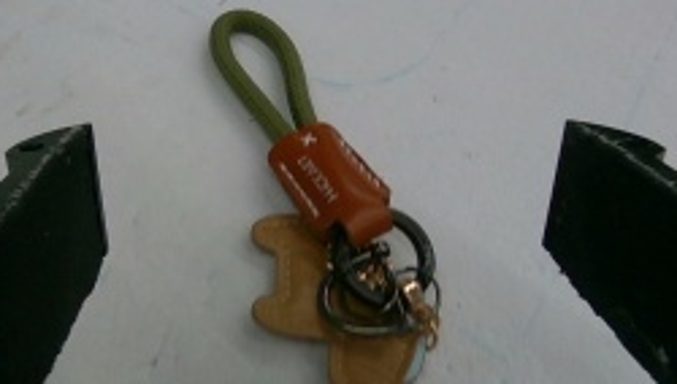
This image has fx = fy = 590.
The z-distance from the camera to the key strap seen at 329,177 is 0.160 m.
Of point 621,144 and point 483,33, nearest the camera position is point 621,144.
Given point 540,114 and point 245,187, the farther one from the lens is point 540,114.
Measured in 3D, the distance from point 540,114 to the key strap seen at 329,177 is 0.088 m.
Comparing how far point 675,279 and point 567,63 are from the camera, the nearer is point 675,279.
Going straight from point 245,187 to point 209,377 covers 0.056 m.
Point 209,377 sits 0.140 m from the camera.
Between point 483,33 and point 675,279, the distance is 0.160 m.
